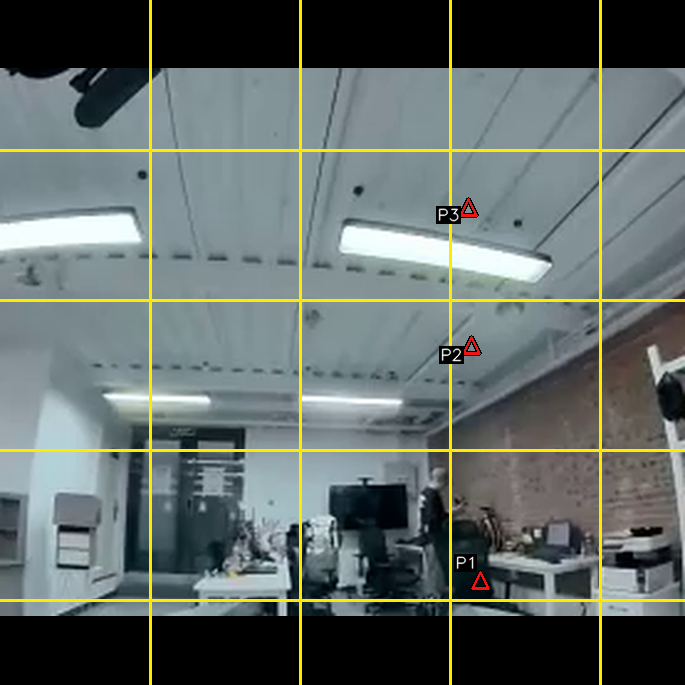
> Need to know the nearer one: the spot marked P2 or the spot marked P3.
the spot marked P3
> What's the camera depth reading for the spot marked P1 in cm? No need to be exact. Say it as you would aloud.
two hundred fifty-seven centimetres
